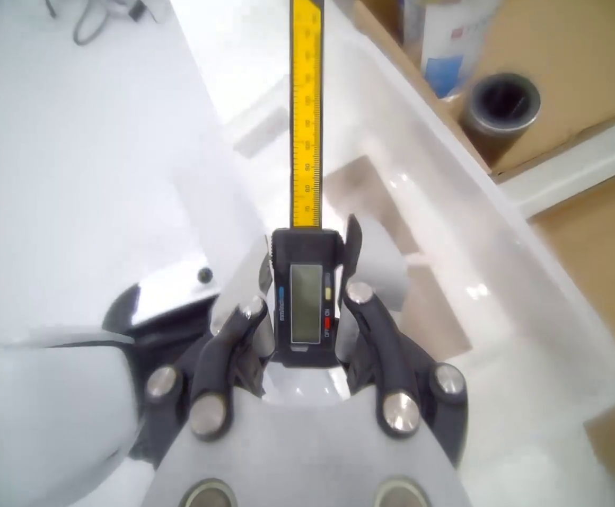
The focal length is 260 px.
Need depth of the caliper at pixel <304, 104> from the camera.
10.8 centimetres.

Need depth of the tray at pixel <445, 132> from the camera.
18.3 centimetres.

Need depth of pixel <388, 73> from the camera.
22.5 centimetres.

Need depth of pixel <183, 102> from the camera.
132.6 centimetres.

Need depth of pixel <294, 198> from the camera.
11.5 centimetres.

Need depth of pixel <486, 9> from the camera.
14.3 centimetres.

